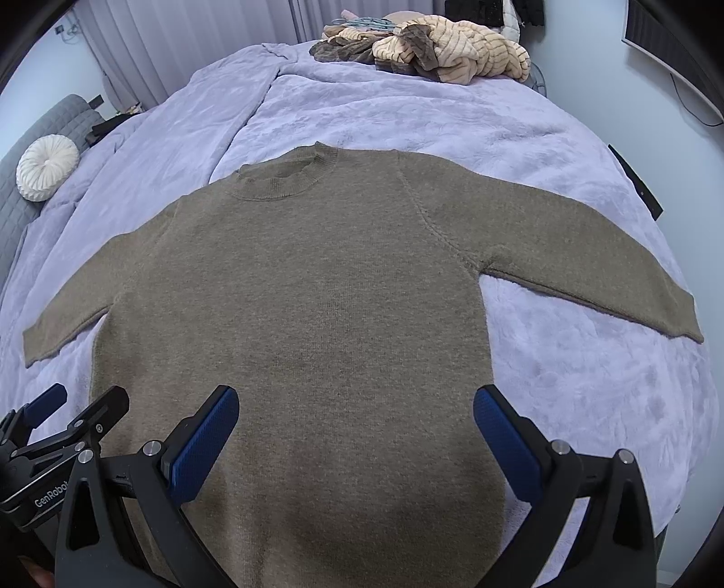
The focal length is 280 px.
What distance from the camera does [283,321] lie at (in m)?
0.231

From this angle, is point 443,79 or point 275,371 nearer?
point 275,371

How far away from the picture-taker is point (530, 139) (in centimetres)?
30.2

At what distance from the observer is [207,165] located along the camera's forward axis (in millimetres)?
380

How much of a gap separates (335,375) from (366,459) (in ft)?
0.221

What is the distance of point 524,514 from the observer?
126 mm

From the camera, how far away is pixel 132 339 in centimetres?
23.6

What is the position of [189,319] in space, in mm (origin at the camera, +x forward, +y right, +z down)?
(242, -167, 11)

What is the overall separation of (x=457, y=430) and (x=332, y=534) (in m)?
0.112

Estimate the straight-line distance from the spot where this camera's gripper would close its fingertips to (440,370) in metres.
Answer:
0.088

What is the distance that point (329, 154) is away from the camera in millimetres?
323

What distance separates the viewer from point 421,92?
0.386m

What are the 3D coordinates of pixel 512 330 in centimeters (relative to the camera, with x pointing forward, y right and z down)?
(20.2, 12.9, 1.9)

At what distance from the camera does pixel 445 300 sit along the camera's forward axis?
0.723 feet

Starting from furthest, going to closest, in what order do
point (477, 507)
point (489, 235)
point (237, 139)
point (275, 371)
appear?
point (237, 139)
point (489, 235)
point (275, 371)
point (477, 507)

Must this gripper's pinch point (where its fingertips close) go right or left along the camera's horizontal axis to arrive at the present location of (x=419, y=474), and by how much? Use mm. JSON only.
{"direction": "right", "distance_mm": 41}

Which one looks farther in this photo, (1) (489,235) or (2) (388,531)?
(1) (489,235)

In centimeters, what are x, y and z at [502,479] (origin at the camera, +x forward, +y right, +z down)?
(13.9, 9.8, 11.5)

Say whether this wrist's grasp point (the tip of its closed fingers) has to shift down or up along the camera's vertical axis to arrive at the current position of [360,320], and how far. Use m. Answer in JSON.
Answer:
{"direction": "up", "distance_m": 0.026}

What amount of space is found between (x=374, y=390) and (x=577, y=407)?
167mm

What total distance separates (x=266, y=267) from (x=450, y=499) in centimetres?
25.3

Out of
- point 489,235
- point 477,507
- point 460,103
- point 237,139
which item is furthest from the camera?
point 237,139

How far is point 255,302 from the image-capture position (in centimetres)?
24.4

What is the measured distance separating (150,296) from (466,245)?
349 mm

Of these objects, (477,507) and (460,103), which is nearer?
(477,507)

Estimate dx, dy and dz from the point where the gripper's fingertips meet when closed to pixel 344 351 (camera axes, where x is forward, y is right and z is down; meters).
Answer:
(0.083, -0.010, -0.003)

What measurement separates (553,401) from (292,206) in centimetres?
32.3
